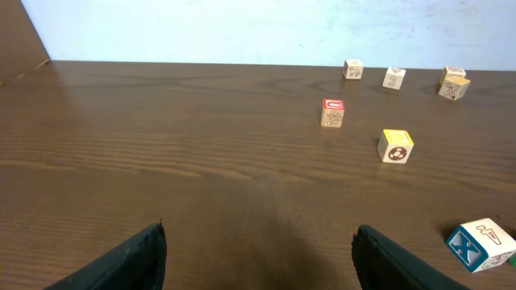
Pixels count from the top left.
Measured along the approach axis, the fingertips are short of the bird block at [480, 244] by 8 centimetres.
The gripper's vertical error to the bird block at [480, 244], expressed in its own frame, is 9 centimetres down.
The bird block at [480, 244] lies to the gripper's right.
